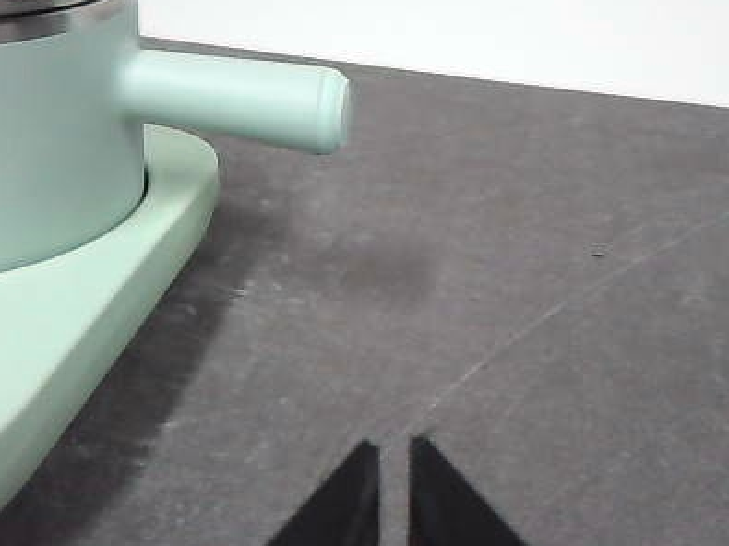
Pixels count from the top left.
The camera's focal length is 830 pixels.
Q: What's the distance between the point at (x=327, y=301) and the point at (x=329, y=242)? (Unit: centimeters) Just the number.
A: 5.8
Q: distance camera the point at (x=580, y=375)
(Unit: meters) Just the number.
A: 0.359
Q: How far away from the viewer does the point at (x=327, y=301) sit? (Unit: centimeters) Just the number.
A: 39.5
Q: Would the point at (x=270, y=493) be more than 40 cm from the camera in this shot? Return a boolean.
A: False
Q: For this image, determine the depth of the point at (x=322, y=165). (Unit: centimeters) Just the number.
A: 53.1
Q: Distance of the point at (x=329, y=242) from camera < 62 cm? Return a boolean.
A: True
